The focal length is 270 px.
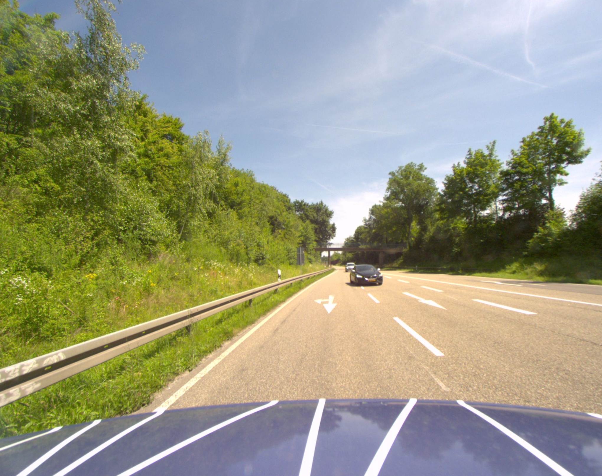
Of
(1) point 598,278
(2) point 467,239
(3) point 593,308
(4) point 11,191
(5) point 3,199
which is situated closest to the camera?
(3) point 593,308

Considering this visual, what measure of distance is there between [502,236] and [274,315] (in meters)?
31.6

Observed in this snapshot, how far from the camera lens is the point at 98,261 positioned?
34.2 feet

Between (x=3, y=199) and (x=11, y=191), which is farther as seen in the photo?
(x=3, y=199)

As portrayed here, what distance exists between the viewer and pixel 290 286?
16916 mm

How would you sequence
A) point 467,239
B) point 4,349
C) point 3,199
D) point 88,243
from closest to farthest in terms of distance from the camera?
1. point 4,349
2. point 88,243
3. point 3,199
4. point 467,239

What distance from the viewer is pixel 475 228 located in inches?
1265

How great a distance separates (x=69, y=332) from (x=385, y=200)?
5356 centimetres

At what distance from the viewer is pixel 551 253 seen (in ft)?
70.3

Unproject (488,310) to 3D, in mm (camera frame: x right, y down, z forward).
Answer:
(5931, 2261, 7828)

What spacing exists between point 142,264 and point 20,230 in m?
4.32

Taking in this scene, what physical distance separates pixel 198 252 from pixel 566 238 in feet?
92.0

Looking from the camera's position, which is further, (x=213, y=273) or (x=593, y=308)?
(x=213, y=273)

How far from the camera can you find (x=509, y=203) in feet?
94.9

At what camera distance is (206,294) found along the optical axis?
40.5 ft

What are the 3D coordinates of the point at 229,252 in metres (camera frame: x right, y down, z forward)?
(-5.69, 1.23, 22.56)

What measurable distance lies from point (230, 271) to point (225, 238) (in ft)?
13.7

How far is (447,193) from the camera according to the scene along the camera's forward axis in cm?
3590

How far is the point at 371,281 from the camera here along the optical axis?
18159mm

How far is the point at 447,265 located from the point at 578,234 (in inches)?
702

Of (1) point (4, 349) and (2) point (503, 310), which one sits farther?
(2) point (503, 310)

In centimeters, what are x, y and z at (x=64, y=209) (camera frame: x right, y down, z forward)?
(-917, -104, 1152)

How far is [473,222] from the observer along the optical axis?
32529mm
